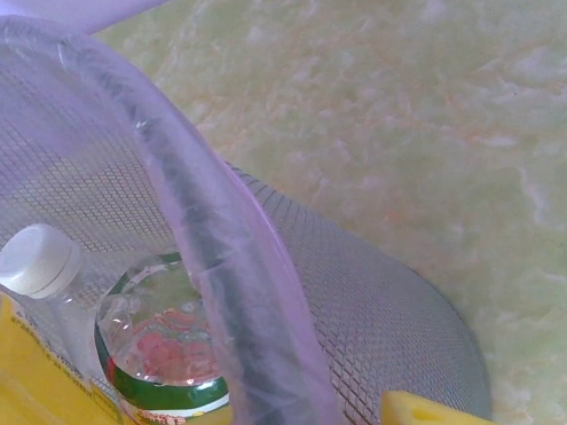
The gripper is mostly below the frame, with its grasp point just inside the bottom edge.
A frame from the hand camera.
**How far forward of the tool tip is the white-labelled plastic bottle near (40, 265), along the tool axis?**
10.1 centimetres

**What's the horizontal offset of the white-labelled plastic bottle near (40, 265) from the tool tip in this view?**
left 12.3 centimetres

